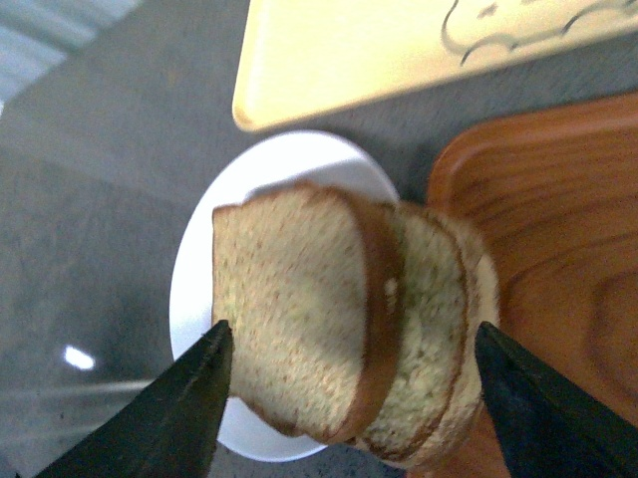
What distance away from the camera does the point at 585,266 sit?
0.574ft

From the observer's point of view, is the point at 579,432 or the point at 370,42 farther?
the point at 370,42

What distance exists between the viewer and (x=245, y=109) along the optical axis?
1.181 ft

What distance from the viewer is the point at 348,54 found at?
301 mm

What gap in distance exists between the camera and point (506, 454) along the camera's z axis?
8.6 cm

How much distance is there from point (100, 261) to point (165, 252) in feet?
0.45

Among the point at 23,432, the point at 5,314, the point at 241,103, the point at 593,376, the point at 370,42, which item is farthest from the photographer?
the point at 5,314

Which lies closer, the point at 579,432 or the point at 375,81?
the point at 579,432

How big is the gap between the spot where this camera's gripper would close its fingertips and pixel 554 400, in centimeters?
4.6

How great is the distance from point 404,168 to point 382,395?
0.472 feet

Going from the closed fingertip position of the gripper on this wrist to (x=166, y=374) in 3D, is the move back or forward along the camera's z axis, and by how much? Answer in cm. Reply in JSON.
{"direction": "back", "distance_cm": 2.2}

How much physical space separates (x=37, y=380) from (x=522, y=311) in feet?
1.83

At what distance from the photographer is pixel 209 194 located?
296mm

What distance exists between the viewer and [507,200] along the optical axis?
20.2 cm

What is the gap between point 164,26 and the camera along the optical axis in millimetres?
527

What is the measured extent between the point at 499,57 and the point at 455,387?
186mm

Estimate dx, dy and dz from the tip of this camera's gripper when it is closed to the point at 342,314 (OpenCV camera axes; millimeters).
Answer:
(1, 5, 57)

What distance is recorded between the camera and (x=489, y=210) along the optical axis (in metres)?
0.21

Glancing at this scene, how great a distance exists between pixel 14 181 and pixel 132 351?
60.4 centimetres

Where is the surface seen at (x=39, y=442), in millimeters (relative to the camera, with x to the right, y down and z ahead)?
(-316, 225, 444)

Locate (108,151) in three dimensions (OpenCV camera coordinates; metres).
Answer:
(-0.287, -0.125, 0.535)

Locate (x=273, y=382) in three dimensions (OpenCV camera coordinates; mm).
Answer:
(-21, 63, 180)

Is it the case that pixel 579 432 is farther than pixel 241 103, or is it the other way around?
pixel 241 103

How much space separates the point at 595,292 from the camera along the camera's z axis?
0.559 feet

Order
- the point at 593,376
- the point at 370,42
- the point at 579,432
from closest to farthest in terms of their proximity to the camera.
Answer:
the point at 579,432, the point at 593,376, the point at 370,42

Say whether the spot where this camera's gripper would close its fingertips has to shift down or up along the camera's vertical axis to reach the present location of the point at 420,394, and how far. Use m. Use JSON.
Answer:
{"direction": "down", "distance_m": 0.034}

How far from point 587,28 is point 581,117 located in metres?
0.05
